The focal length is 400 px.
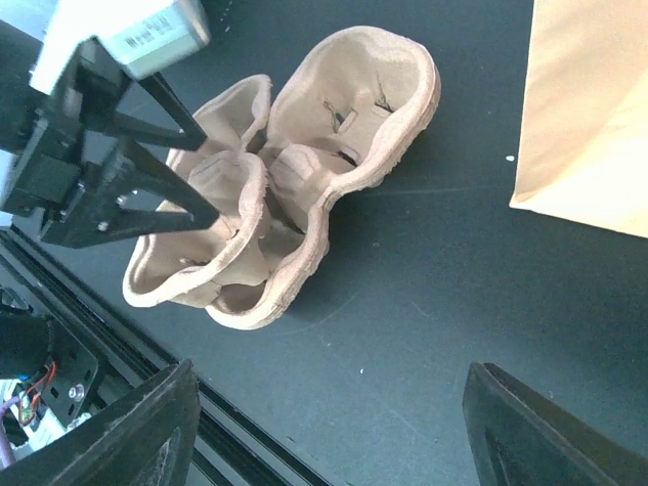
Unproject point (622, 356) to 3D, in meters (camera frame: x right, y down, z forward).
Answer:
(0.147, 0.056, 0.196)

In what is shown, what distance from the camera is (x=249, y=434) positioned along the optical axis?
11.19 inches

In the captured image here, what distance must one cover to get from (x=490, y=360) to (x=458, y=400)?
29 millimetres

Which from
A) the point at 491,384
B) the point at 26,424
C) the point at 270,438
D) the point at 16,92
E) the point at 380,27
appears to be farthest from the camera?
the point at 26,424

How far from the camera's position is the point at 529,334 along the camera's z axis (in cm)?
21.7

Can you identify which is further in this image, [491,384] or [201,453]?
[201,453]

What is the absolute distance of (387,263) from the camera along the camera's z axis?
0.268m

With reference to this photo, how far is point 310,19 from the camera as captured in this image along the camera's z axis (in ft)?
1.202

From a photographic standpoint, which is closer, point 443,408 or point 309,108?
point 443,408

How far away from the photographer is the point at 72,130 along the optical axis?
0.171 metres

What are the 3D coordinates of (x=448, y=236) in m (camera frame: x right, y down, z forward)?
(0.079, -0.004, 0.253)

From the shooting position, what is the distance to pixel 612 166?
0.212 metres

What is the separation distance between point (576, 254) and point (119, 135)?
0.289 m

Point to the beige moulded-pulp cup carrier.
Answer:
(344, 111)

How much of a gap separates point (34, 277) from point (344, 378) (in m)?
0.421

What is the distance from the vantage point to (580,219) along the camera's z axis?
216 mm

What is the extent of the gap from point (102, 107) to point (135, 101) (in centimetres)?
31.2

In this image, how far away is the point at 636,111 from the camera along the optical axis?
214 millimetres
